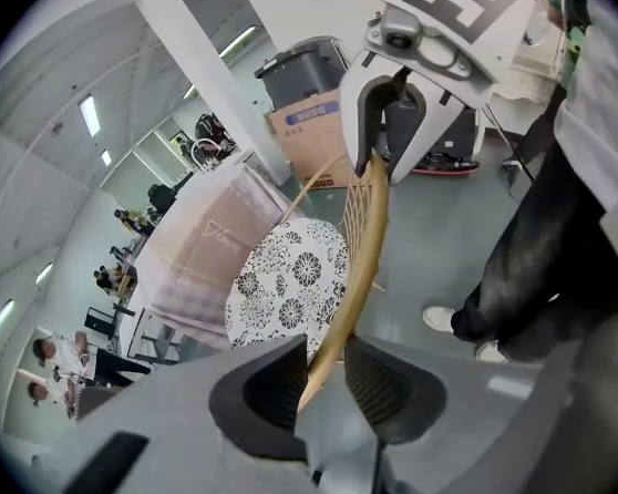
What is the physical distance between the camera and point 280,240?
0.490 m

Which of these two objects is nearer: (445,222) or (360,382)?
(360,382)

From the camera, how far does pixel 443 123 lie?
0.090 metres

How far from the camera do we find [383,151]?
3.763ft

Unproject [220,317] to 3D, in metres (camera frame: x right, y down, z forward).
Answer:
(-0.359, 0.279, 0.609)

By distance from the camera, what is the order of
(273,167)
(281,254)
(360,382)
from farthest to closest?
(273,167) → (281,254) → (360,382)

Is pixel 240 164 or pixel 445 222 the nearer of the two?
pixel 240 164

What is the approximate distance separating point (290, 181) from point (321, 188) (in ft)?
1.613

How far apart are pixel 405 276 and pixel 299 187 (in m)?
1.248

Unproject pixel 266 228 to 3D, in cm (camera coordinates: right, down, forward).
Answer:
(-18.5, -8.0, 71.9)

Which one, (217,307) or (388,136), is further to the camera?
(388,136)

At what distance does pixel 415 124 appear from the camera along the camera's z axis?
104 mm

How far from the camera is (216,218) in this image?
1.763ft

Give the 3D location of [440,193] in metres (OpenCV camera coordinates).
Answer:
(0.823, -0.354, 0.856)

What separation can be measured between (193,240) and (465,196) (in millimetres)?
1389

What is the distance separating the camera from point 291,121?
990mm

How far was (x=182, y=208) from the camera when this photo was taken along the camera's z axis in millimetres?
686

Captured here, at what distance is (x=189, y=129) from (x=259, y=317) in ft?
21.326

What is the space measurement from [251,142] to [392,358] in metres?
1.722

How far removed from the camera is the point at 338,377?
0.618 meters

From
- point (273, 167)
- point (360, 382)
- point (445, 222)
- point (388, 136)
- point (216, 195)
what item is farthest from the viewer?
point (273, 167)

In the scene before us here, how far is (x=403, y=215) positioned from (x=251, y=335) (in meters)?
0.970

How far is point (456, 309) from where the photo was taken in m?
0.533
